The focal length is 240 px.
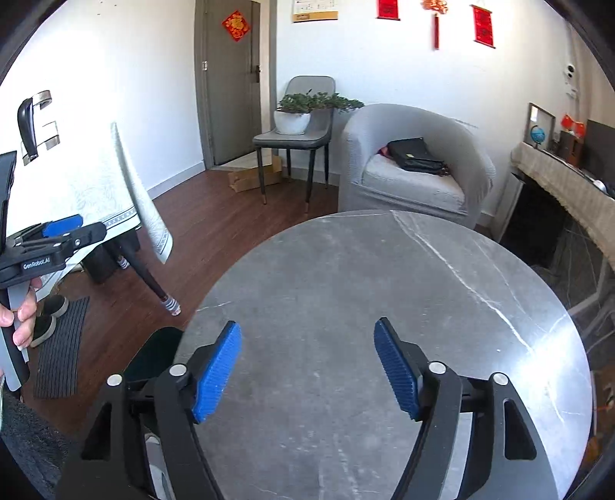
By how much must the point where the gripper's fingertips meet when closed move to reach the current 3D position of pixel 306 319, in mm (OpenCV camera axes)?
(-1, 15, 70)

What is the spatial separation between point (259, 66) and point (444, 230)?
2851 mm

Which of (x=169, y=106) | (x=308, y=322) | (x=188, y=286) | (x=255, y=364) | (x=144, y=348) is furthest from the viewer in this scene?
(x=169, y=106)

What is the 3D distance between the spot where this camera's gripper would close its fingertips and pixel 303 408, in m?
0.066

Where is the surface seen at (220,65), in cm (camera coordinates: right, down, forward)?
(-84.6, -189.9, 160.6)

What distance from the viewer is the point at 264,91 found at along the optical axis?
2254 millimetres

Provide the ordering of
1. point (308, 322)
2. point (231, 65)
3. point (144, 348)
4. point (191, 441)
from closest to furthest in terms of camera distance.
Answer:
1. point (191, 441)
2. point (308, 322)
3. point (144, 348)
4. point (231, 65)

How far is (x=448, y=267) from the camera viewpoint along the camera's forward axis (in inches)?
9.87

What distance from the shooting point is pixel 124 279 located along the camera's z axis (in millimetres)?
931

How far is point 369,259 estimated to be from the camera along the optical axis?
0.856 ft

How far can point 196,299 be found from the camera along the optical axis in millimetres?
863

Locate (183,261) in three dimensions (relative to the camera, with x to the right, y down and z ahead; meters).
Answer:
(-0.600, 0.010, 1.043)

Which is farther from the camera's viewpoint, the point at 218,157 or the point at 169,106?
the point at 218,157

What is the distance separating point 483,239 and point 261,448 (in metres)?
0.394

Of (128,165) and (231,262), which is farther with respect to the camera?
(231,262)

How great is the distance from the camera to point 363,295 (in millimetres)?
220

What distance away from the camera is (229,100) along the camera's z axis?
1.939 meters

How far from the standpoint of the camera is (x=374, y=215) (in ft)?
1.102

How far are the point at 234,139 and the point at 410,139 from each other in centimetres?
185.7

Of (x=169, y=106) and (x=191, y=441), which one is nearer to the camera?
(x=191, y=441)

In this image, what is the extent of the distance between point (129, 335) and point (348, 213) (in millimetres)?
916

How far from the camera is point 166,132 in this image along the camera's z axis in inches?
60.67

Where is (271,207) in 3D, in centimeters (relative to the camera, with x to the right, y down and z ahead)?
(-22.2, -32.3, 143.8)

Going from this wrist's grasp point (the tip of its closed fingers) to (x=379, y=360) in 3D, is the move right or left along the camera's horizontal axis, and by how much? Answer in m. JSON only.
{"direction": "right", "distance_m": 0.055}

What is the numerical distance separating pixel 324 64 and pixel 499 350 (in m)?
1.710

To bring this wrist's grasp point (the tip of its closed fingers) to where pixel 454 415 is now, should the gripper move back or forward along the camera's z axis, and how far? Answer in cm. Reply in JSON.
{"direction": "back", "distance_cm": 8.4}

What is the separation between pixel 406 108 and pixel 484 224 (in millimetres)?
966
